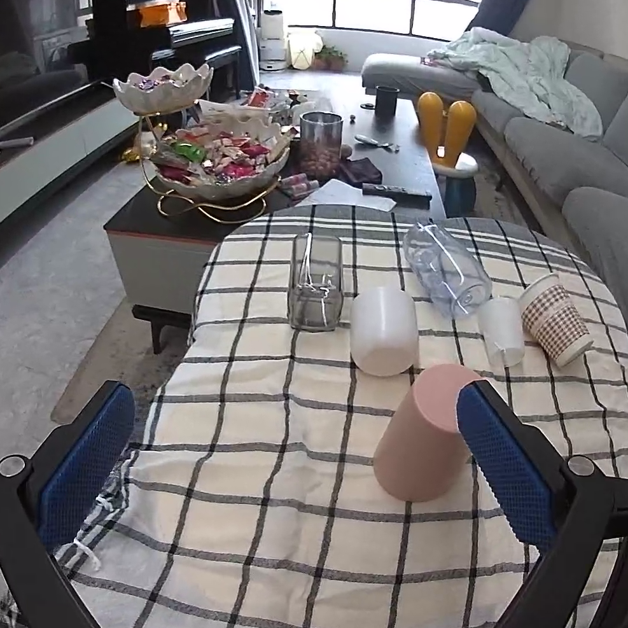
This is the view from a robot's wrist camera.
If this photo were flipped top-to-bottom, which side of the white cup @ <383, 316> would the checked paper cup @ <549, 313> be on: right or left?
right
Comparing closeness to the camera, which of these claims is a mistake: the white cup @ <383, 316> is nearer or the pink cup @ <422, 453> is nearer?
the white cup is nearer
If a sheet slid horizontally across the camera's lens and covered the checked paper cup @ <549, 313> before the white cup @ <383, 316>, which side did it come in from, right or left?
right
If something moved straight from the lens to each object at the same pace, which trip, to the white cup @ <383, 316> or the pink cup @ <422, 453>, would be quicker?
the pink cup
